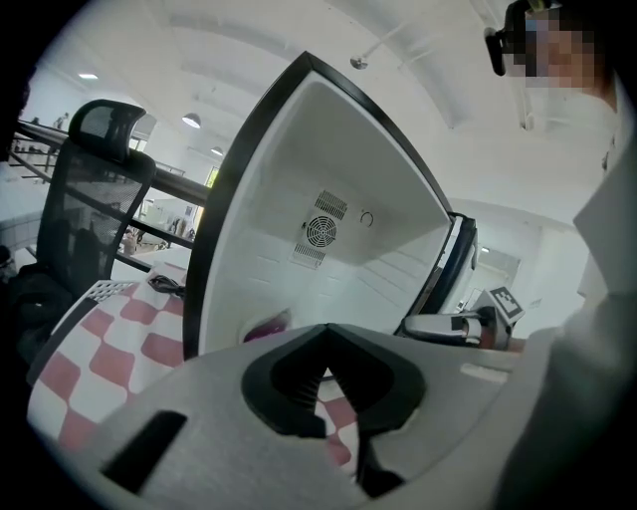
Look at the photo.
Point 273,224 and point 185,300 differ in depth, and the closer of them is point 185,300.
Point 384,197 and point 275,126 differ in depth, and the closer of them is point 275,126.
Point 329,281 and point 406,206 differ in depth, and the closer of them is point 406,206.
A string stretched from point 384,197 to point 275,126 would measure 29.5cm.
